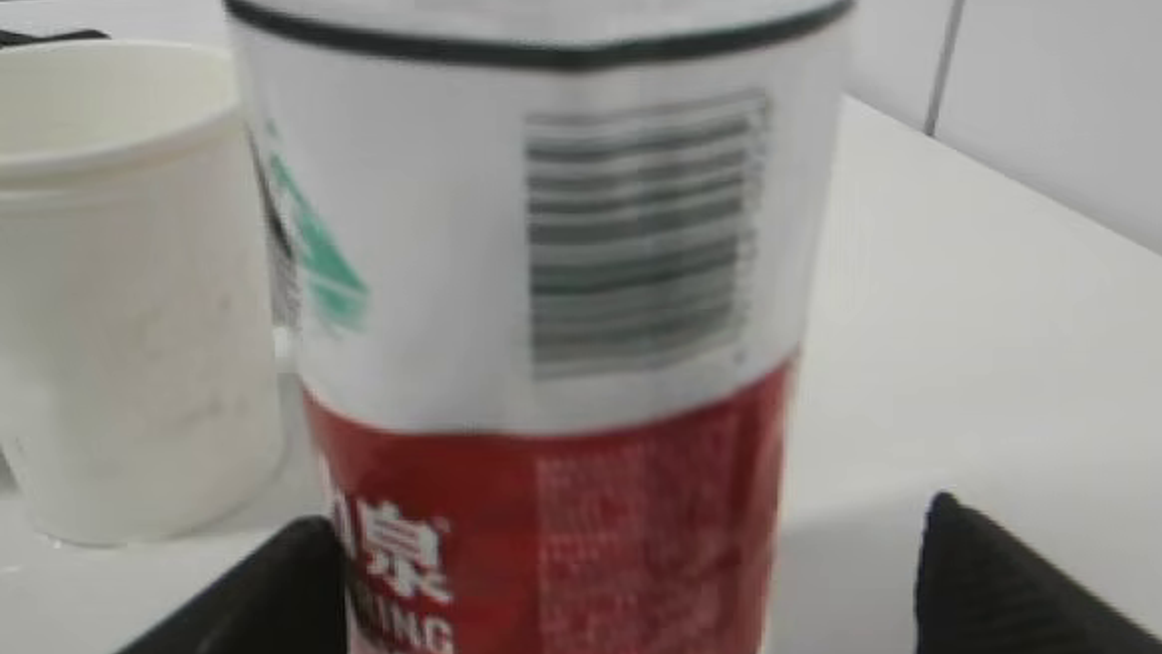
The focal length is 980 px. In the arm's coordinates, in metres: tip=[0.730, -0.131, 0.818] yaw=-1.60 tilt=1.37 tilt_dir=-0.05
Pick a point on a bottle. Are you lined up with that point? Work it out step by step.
Bottle: pixel (547, 140)
Where the gripper would land, going straight down: (632, 574)
Error right in the picture ≈ -0.014 m
Error up in the picture ≈ -0.003 m
Picture right, in the arm's axes = (cos(yaw), sin(yaw)) = (cos(-1.60), sin(-1.60)) = (-0.029, -1.000)
Picture up, in the arm's axes = (-sin(yaw), cos(yaw)) = (1.000, -0.029)
Move = error right × picture right + error up × picture up = -0.014 × (-0.029, -1.000) + (-0.003) × (1.000, -0.029) = (-0.003, 0.014) m
Goal = tip + move = (0.730, -0.131) + (-0.003, 0.014) = (0.727, -0.117) m
Distance to move = √((-0.003)² + 0.014²) = 0.014 m
Lined up (within 0.02 m)? 0.014 < 0.02, so yes
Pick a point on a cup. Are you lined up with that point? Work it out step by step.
Cup: pixel (104, 423)
Where the gripper would land, going straight down: (632, 574)
Error right in the picture ≈ -0.101 m
Error up in the picture ≈ 0.076 m
Picture right, in the arm's axes = (cos(yaw), sin(yaw)) = (cos(-1.60), sin(-1.60)) = (-0.029, -1.000)
Picture up, in the arm's axes = (-sin(yaw), cos(yaw)) = (1.000, -0.029)
Move = error right × picture right + error up × picture up = -0.101 × (-0.029, -1.000) + 0.076 × (1.000, -0.029) = (0.079, 0.099) m
Goal = tip + move = (0.730, -0.131) + (0.079, 0.099) = (0.809, -0.032) m
Distance to move = √(0.079² + 0.099²) = 0.127 m
Lined up (within 0.02 m)? 0.127 ≥ 0.02, so no
